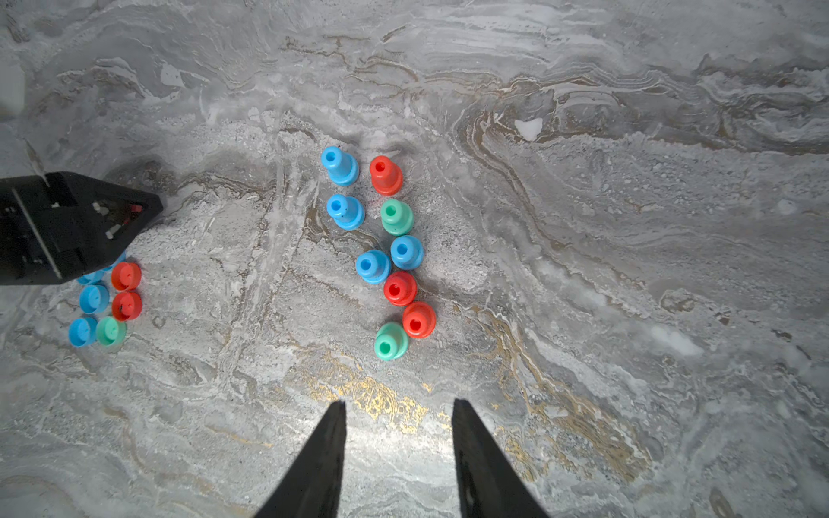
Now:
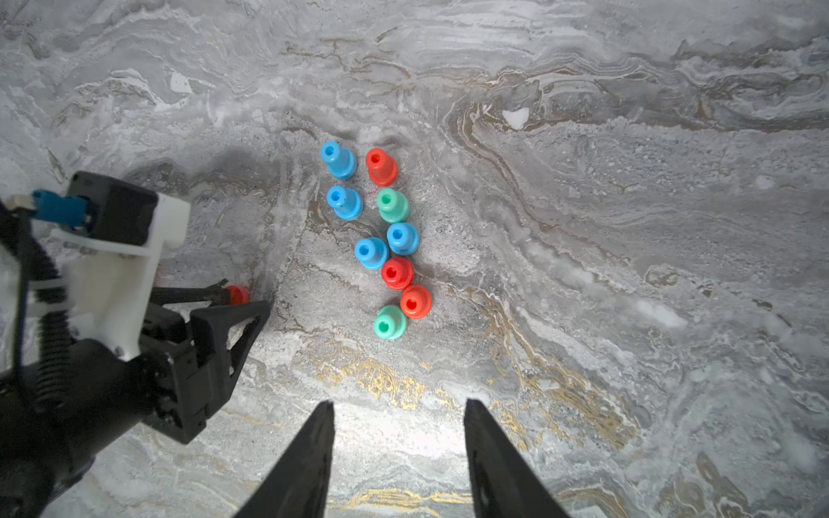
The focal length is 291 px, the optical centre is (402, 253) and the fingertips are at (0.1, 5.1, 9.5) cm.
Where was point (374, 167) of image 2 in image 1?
[378, 175]
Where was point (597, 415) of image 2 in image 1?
[607, 445]
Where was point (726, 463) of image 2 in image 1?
[740, 500]
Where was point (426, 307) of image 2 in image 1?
[430, 327]
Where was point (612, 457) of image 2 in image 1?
[622, 490]
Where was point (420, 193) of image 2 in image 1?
[425, 204]
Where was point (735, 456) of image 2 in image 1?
[750, 493]
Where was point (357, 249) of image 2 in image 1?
[358, 263]
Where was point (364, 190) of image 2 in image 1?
[366, 198]
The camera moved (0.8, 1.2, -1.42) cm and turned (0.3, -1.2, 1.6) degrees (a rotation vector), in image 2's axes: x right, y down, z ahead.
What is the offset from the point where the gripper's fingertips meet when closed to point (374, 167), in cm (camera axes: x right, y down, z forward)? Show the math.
Same point in image 1: (378, 175)
Lens distortion: small
Without the rotation = (378, 175) rotated by (-0.3, 1.2, -1.6) degrees = (382, 177)
Parallax in y = 177 - 167 = 10 px
Pixels from centre = 177 - 253 = -76 px
Depth = (focal length · move down - pixels from centre · move ahead) / parallax = (291 · 1.2 - (-76) · (-1.42)) / 10 = (349.2 - 107.92) / 10 = 241.28 / 10 = 24.1 cm
Right of the camera ≈ -2.3 cm
Down from the camera ≈ -6.6 cm
Offset = (right, down, depth) - fingertips = (-2.3, -6.6, 24.1) - (0.1, 5.1, 9.5) = (-2.4, -11.7, 14.6) cm
Would the fingertips close on that exact spot? no
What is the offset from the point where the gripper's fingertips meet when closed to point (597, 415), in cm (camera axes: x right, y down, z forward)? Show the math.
Same point in image 1: (607, 445)
Lens distortion: small
Without the rotation = (607, 445) rotated by (-0.3, 1.2, -1.6) degrees = (622, 444)
Parallax in y = 444 - 415 = 29 px
Pixels from centre = 444 - 253 = 191 px
Depth = (focal length · move down - pixels from centre · move ahead) / parallax = (291 · 1.2 - 191 · (-1.42)) / 29 = (349.2 - (-271.22)) / 29 = 620.42 / 29 = 21.4 cm
Right of the camera ≈ 14.5 cm
Down from the camera ≈ 11.2 cm
Offset = (right, down, depth) - fingertips = (14.5, 11.2, 21.4) - (0.1, 5.1, 9.5) = (14.4, 6.1, 11.9) cm
Would the fingertips close on that exact spot? no
